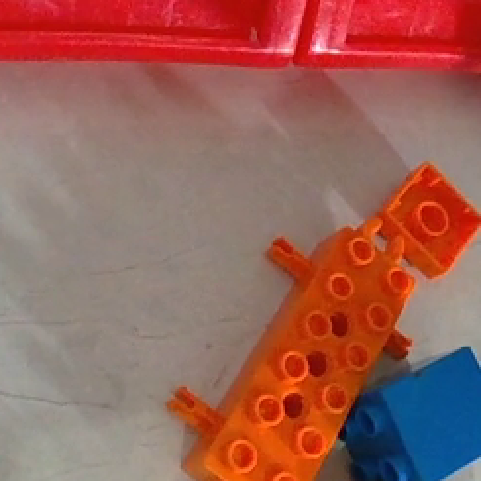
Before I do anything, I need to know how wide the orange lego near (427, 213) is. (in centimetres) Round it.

3 centimetres.

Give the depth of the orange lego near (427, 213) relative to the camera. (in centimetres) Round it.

28 centimetres.

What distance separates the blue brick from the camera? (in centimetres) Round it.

23 centimetres.

